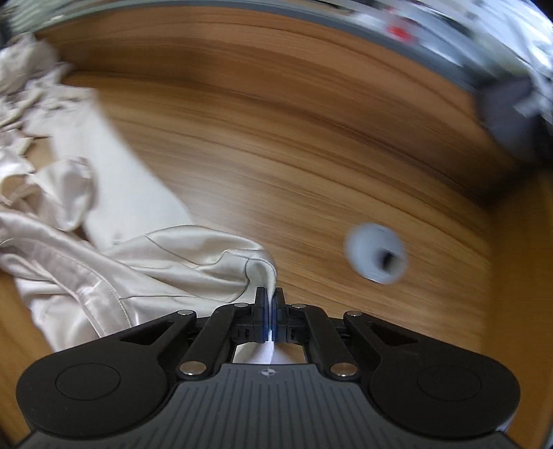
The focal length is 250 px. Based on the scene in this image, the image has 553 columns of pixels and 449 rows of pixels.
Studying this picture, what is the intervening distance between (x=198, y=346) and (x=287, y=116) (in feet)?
1.010

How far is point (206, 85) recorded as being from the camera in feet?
1.106

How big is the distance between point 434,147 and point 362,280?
18.4cm

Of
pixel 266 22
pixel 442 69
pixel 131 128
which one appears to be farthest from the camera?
pixel 131 128

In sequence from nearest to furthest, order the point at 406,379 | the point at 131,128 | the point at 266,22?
the point at 406,379, the point at 266,22, the point at 131,128

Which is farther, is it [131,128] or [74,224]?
[131,128]

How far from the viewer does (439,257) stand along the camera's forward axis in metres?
0.238

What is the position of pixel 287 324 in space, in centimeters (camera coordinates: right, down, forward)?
(0.7, 3.3, 9.1)

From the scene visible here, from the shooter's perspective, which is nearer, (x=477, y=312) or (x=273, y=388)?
(x=273, y=388)

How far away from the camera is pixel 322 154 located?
28.4cm

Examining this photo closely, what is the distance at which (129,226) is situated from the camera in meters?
0.223

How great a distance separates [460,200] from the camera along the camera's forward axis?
0.267 metres

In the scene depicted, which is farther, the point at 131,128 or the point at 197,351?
the point at 131,128

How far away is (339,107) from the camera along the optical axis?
281 mm

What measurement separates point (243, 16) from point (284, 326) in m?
0.322

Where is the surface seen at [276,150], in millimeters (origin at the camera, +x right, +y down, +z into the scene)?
(10, -95, 283)

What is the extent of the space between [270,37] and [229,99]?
109mm

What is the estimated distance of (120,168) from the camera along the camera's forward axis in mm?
254

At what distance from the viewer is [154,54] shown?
1.048 ft

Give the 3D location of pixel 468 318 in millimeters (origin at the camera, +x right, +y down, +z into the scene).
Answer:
(217, 91, 209)

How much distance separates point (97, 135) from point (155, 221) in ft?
0.594

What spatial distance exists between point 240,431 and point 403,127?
1.039ft

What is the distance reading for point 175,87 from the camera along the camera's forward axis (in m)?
0.334
